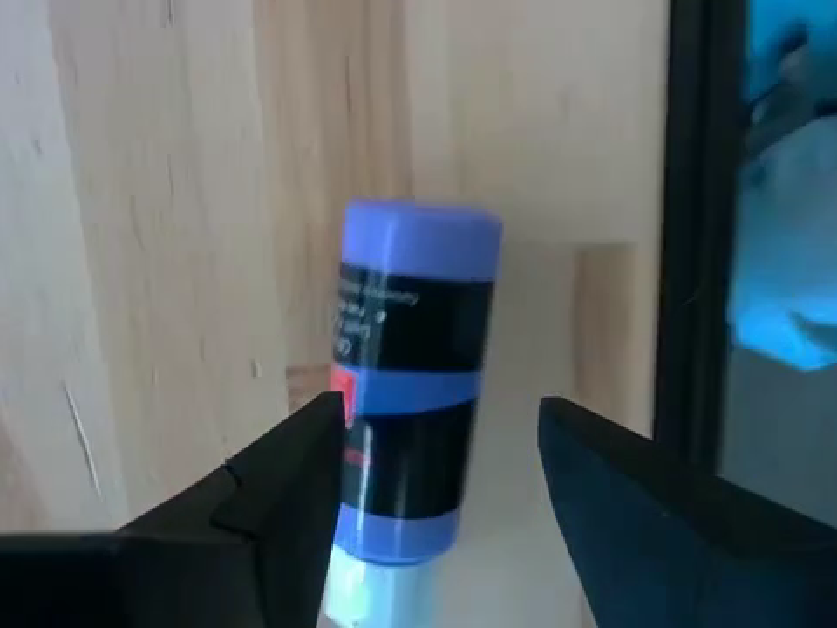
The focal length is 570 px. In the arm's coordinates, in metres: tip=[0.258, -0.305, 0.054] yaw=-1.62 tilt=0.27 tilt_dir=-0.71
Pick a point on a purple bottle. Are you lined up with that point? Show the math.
Purple bottle: pixel (408, 384)
Going straight down, the gripper lands at: (438, 410)
Error right in the picture: about -0.006 m
Error up in the picture: about 0.006 m
Picture right, in the arm's axes = (cos(yaw), sin(yaw)) = (cos(-1.62), sin(-1.62)) = (-0.049, -0.999)
Picture up, in the arm's axes = (-sin(yaw), cos(yaw)) = (0.999, -0.049)
Move = error right * picture right + error up * picture up = -0.006 * (-0.049, -0.999) + 0.006 * (0.999, -0.049) = (0.006, 0.006) m
New position = tip + move = (0.258, -0.305) + (0.006, 0.006) = (0.264, -0.299) m
Length of the move = sqrt(0.006^2 + 0.006^2) = 0.008 m
Lined up (within 0.02 m)? 0.008 < 0.02, so yes
